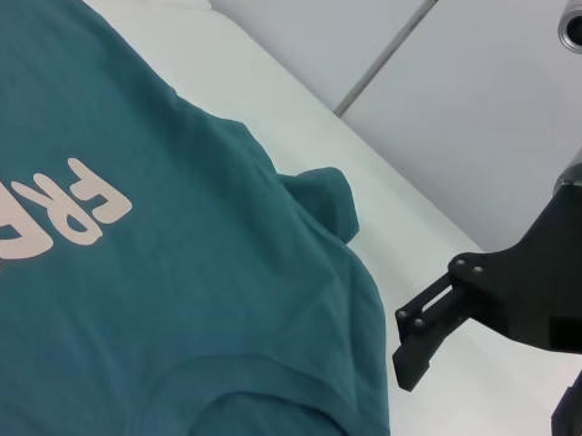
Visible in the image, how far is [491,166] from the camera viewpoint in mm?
827

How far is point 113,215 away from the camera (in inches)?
16.44

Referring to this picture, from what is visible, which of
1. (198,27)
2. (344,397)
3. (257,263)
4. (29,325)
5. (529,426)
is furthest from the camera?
(198,27)

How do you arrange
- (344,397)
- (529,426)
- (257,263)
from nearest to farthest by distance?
(344,397) → (257,263) → (529,426)

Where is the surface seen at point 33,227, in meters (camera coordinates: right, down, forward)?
(-0.126, 0.005, 0.365)

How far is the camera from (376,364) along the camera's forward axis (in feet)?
1.51

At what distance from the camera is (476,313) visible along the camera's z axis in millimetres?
366

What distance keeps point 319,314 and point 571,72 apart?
45.4cm

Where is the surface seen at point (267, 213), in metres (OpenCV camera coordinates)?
(-0.016, -0.003, 0.519)

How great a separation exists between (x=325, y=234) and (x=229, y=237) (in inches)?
3.43

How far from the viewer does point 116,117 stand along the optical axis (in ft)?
1.65

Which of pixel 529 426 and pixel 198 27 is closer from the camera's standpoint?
pixel 529 426

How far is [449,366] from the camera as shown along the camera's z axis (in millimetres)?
561

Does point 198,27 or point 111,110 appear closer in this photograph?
point 111,110

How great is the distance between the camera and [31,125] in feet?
1.41

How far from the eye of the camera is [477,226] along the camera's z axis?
85.0 cm

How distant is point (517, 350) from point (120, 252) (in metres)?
0.41

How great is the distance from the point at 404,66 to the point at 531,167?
17.1 centimetres

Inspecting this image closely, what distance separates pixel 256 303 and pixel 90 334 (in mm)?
129

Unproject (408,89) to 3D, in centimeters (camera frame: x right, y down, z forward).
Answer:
(12.8, -14.1, 83.5)

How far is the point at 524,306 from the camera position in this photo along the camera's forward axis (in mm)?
347

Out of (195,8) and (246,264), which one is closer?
(246,264)

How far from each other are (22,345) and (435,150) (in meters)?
0.62
